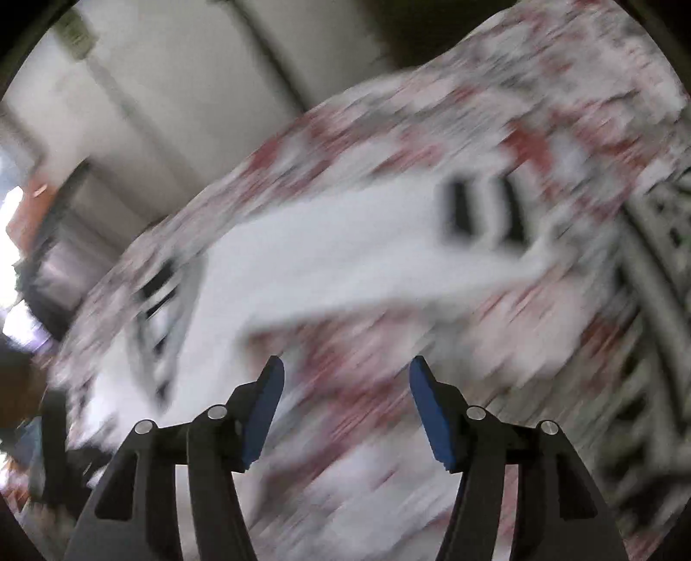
1. Estimate depth: the spot at pixel (456,188). Tell me briefly.
18.6 cm from the camera.
2. Distance, the spot at pixel (394,323) to the sleeve located at (345,258)? Tell me briefly.
I'd say 6.6 cm.
3. Check which of the spot at pixel (464,311) and the sleeve located at (345,258) is farther from the camera. Tell me briefly.
The sleeve located at (345,258) sits farther back.
4. distance from the spot at pixel (456,188) to the spot at pixel (261,125)? Tell me briefly.
Somewhere around 75.7 cm.
5. Quick one: depth of the spot at pixel (320,363)? Tell me briefly.
16.6 cm, roughly.
6. What's the as-the-crow-flies distance from the spot at pixel (160,167) to the spot at pixel (320,363)? Tell me briefly.
97.0 cm or so.
7. Where along the depth axis is the spot at pixel (261,125), counting from the camera? Tell me briefly.
Close to 68.5 cm.
8. I need to know which of the spot at pixel (394,323) and the spot at pixel (160,167) is farther from the camera. Tell me briefly.
It's the spot at pixel (160,167).
